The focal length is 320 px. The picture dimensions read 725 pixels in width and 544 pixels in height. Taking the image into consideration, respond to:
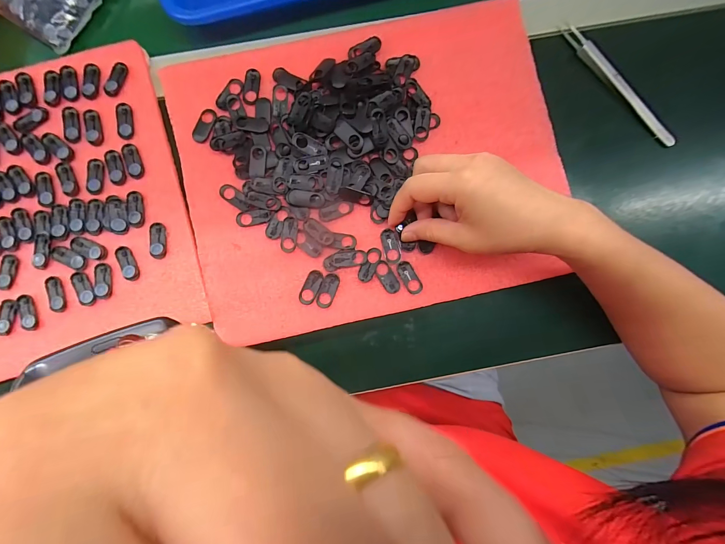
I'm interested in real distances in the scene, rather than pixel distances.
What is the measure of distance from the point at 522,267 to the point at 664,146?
18.8 cm

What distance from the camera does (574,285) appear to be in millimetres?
271

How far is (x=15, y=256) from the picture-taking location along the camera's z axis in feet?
0.909

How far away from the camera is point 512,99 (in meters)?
0.294

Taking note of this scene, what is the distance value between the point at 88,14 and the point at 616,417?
0.667 metres

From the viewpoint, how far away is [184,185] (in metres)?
0.286

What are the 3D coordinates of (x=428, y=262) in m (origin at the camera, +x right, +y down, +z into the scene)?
(0.059, -0.009, 0.287)

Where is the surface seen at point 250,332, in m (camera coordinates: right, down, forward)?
(-0.099, 0.053, 0.278)

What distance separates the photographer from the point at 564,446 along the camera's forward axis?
401 millimetres

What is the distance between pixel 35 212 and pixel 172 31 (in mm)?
234

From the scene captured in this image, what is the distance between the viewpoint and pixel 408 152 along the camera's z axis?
28.9cm

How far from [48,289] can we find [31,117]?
0.510 feet

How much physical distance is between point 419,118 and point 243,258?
0.204 metres

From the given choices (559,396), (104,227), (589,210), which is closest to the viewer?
(589,210)

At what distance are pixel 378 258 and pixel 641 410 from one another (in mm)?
294

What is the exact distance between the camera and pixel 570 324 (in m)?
0.283

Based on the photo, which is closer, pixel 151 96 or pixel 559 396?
pixel 151 96

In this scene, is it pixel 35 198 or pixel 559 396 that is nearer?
pixel 35 198

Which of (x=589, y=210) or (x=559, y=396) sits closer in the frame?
(x=589, y=210)

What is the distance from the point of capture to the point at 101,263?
0.277m

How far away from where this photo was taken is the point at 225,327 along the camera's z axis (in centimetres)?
27.9

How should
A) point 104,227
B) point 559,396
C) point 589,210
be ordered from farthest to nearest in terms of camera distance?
point 559,396, point 104,227, point 589,210

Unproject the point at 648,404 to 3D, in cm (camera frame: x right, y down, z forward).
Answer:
(26.7, 12.4, 29.5)
